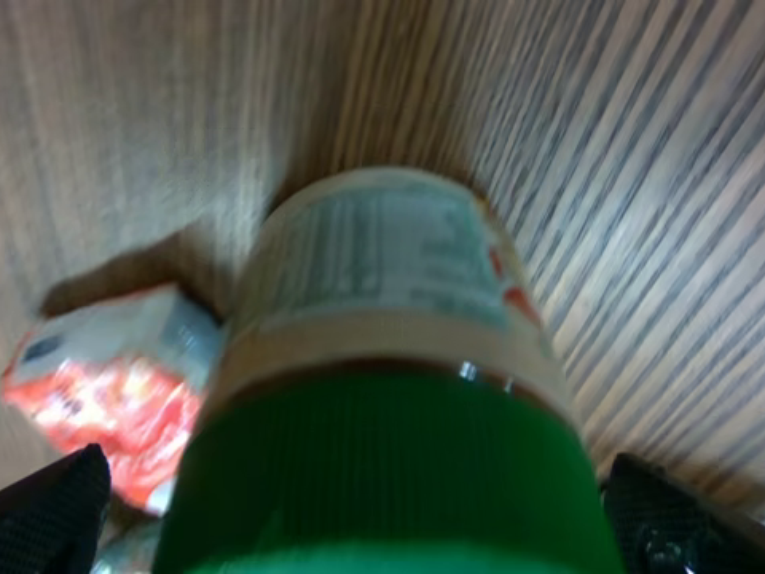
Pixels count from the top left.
Q: From the wrist camera view, how far is the green lid at (x=386, y=463) from the fingertips?
A: 0.042 metres
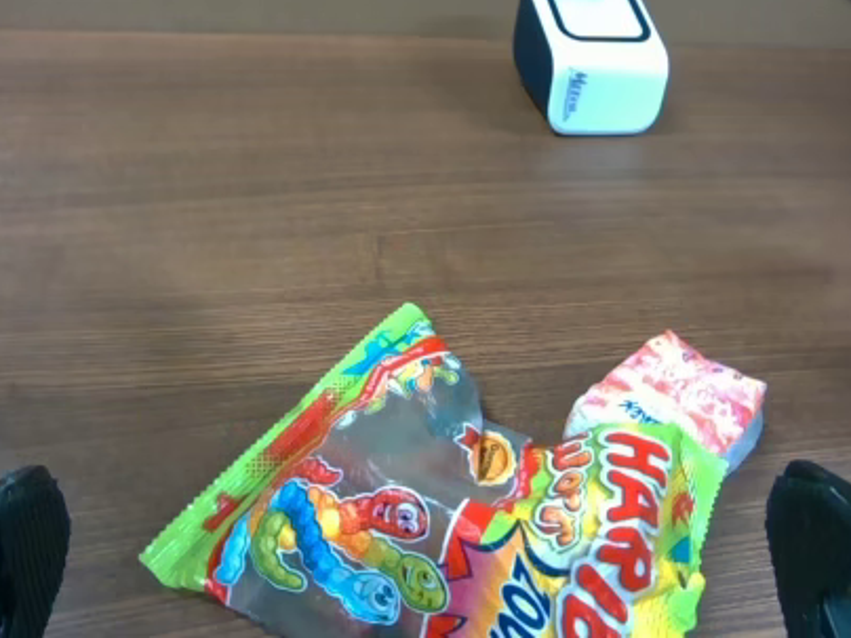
Q: From the wrist camera view, how far is the scanner from the fingertips?
A: 0.436 metres
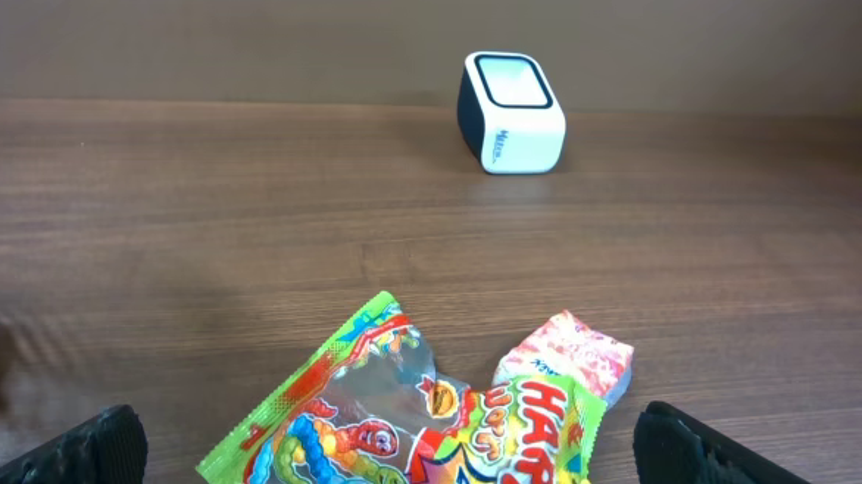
Q: From the wrist camera view, how far is the gummy-worm bag at (x=340, y=437) from the fingertips?
A: 0.122 metres
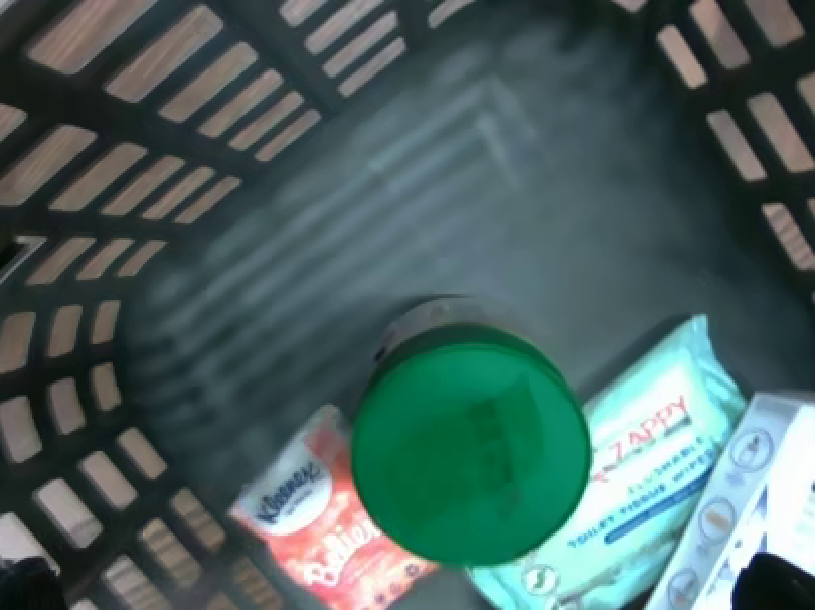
Q: From the wrist camera view, how far is the teal wipes packet at (x=655, y=453) from the fingertips?
A: 0.171 metres
